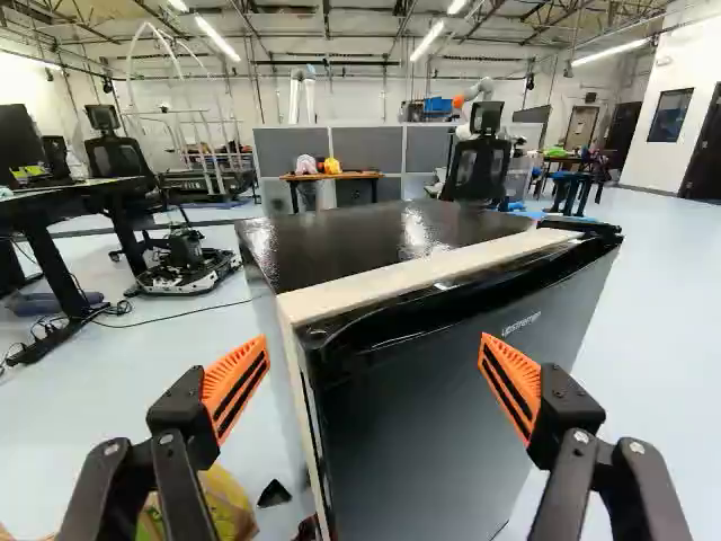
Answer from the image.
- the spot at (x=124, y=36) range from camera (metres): 4.890
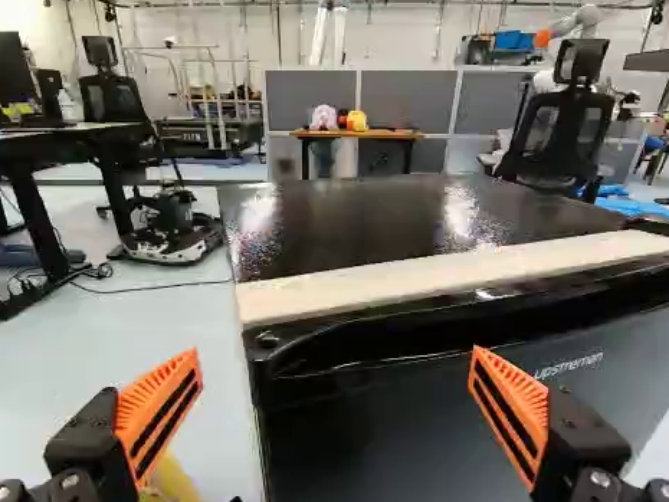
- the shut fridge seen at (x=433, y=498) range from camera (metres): 0.259
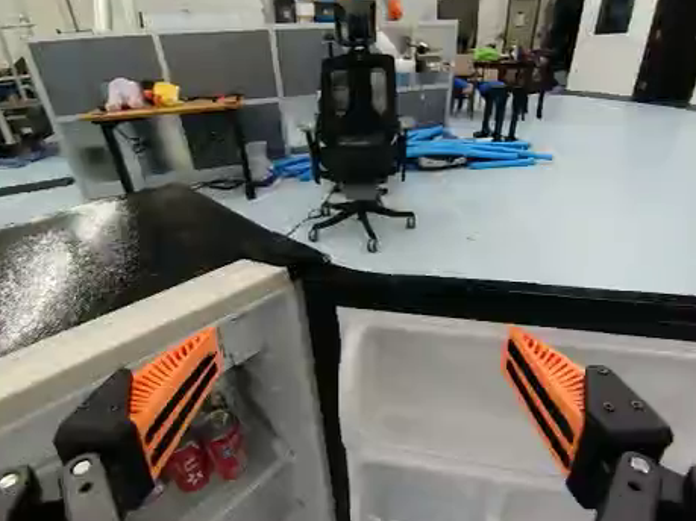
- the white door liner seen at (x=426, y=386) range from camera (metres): 0.339
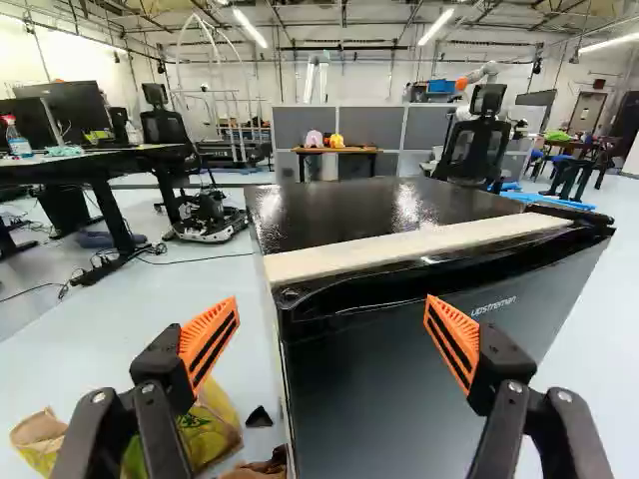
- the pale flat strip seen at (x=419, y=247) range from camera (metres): 0.235
